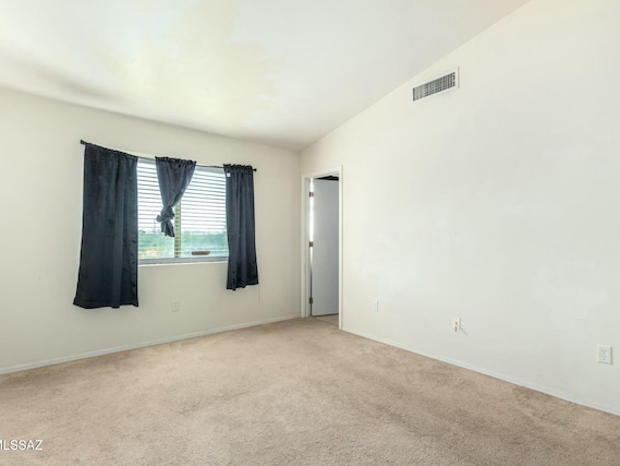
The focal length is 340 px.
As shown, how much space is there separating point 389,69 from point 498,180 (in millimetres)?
1469

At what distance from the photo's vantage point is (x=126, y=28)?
7.60ft

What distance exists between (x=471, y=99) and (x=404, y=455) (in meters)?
2.91

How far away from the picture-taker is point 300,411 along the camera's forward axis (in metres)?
2.37

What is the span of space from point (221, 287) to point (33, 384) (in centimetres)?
204

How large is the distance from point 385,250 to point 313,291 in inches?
63.1

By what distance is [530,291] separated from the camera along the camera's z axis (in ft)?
9.33

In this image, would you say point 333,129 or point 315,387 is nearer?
point 315,387

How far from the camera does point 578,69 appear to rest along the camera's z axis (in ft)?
8.57

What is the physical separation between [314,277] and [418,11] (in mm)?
3510

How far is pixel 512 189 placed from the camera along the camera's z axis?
2939 millimetres

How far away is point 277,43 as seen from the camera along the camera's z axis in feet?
8.96

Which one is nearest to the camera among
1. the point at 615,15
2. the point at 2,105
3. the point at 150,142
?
the point at 615,15

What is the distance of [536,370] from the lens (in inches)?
110

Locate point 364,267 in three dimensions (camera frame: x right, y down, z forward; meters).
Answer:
(0.65, 0.42, 4.21)

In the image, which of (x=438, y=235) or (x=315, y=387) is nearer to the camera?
(x=315, y=387)

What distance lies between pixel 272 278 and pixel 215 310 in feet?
3.05

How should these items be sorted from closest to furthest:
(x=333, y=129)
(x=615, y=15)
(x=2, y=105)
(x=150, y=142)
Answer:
(x=615, y=15) → (x=2, y=105) → (x=150, y=142) → (x=333, y=129)

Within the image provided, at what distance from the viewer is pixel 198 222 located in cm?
420

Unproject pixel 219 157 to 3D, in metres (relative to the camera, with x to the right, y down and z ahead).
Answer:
(-1.15, -0.95, 4.33)

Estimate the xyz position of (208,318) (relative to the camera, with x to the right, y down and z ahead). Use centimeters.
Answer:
(-126, 105, 421)

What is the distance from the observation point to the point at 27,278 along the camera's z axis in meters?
3.03

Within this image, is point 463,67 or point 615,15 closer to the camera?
point 615,15
